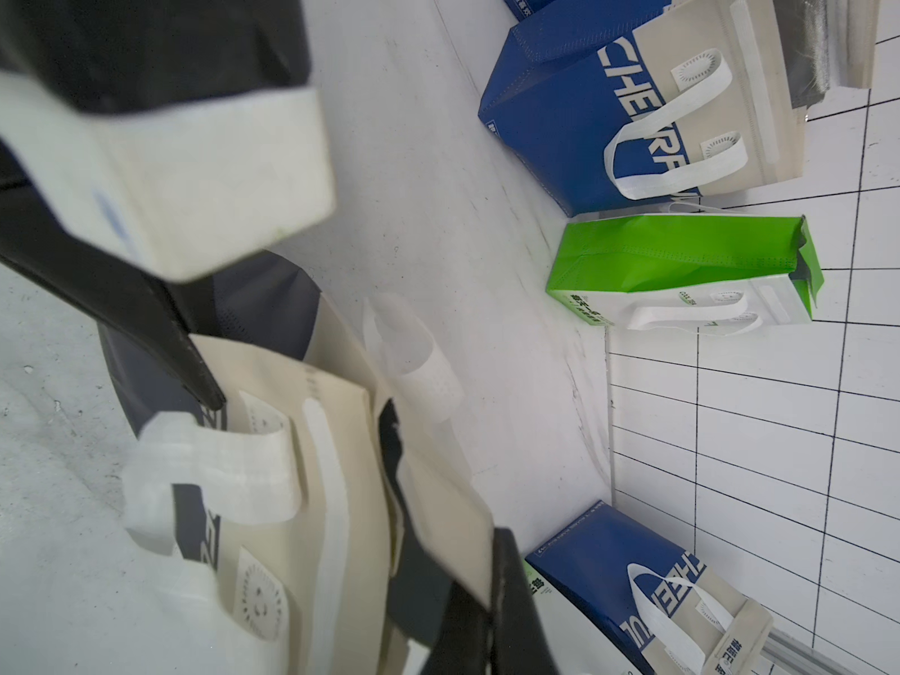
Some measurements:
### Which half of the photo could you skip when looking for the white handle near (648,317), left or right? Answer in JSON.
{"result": "left"}

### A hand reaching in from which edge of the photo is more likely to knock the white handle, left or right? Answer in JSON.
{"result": "right"}

